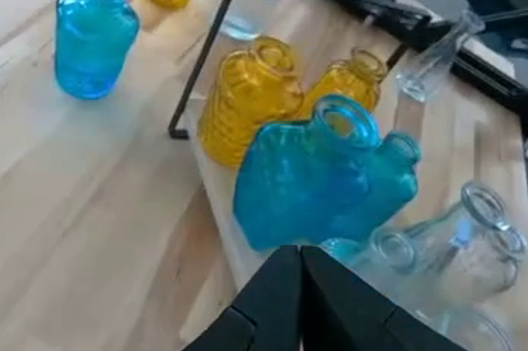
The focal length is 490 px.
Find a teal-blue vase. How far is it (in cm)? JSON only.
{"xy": [327, 179], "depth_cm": 31.5}
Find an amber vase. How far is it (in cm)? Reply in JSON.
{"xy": [253, 97], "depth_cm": 36.8}
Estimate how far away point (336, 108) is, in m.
0.316
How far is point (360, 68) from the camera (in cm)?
40.3
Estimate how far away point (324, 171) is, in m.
0.312
